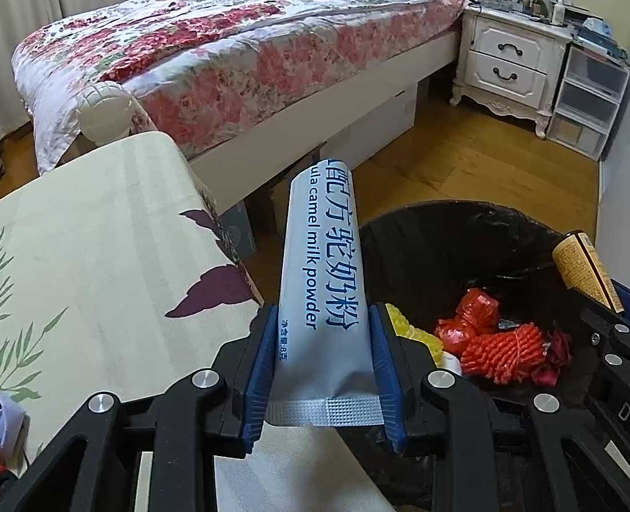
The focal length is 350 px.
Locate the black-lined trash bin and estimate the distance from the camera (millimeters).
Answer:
[439,223], 318 millimeters

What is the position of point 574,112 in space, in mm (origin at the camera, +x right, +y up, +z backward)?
(1240, 656, -1234)

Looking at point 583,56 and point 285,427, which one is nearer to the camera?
point 285,427

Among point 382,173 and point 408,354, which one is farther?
point 382,173

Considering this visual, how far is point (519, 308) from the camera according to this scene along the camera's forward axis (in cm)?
31.1

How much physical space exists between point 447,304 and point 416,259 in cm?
6.4

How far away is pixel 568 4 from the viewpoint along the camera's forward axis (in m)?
1.105

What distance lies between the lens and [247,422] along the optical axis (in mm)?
70

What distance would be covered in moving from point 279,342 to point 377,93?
112.8 cm

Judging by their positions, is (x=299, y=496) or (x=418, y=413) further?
(x=299, y=496)

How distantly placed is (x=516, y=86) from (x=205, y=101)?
56.97 inches

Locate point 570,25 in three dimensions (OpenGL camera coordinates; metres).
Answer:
(1.186, 1.038, -1.032)

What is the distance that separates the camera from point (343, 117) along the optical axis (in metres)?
0.985

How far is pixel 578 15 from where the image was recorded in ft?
3.431

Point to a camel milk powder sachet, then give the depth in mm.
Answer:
[321, 280], 112 mm

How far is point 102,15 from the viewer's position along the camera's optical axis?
1302 mm

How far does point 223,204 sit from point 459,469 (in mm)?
786

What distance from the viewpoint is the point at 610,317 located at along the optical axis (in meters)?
0.109

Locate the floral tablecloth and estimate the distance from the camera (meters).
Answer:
[97,246], 0.202 meters

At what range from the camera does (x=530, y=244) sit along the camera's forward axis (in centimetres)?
29.1
